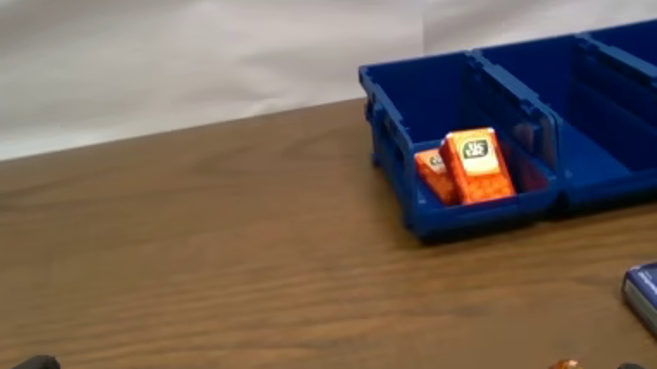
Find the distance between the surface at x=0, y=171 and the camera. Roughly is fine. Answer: 23 inches.
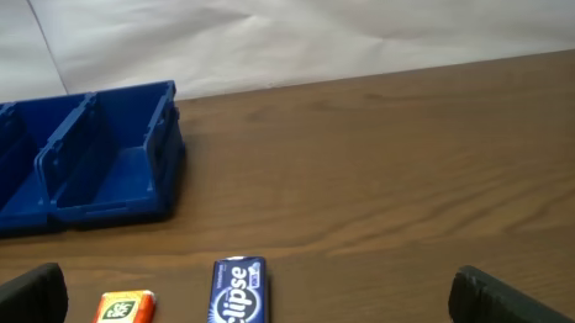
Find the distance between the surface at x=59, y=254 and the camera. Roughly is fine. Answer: 14 inches.
